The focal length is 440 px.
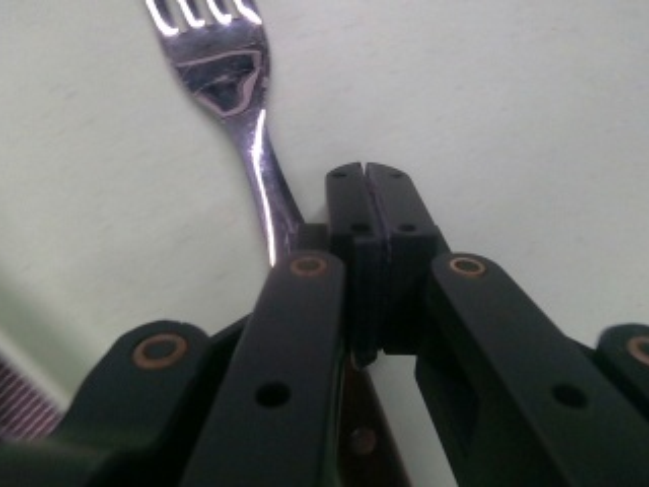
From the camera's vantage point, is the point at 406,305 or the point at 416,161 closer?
the point at 406,305

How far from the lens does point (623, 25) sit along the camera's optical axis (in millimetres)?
123

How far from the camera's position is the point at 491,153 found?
11.5cm

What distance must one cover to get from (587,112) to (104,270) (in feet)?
0.43

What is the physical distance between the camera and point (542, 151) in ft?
0.39

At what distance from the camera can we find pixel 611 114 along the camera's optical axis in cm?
12.1

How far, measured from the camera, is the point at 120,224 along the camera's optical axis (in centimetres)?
10.2

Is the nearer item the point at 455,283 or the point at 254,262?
the point at 455,283

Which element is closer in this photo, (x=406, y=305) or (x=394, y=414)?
(x=406, y=305)

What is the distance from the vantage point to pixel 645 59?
4.86 inches

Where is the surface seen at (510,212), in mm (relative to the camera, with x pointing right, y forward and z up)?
(49, 115, 8)

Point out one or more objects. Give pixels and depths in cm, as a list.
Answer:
- shiny metal fork (242, 122): 10.7 cm

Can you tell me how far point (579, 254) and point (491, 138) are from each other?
3.9 centimetres

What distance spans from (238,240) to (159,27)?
0.06 meters

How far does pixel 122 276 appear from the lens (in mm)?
101

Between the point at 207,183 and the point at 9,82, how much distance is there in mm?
50

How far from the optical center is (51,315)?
0.10 meters

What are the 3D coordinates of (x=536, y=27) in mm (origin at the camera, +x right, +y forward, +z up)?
(58, 119, 59)
